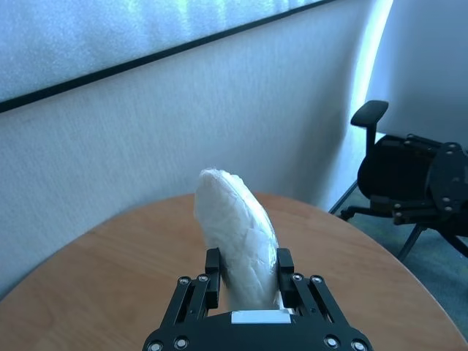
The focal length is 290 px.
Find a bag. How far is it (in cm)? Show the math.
Pixel: (238, 230)
Edges: (219, 248), (273, 227)
Span in pixels = sqrt((273 - 219)^2 + (248 - 227)^2) = 58 px
Actual span: about 3.5 cm
Distance from the camera = focal length * actual span / span in pixels = 290 * 3.5 / 58 = 17.5 cm
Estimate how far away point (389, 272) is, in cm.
37.1
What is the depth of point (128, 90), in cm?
47.5
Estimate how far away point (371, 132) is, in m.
1.08
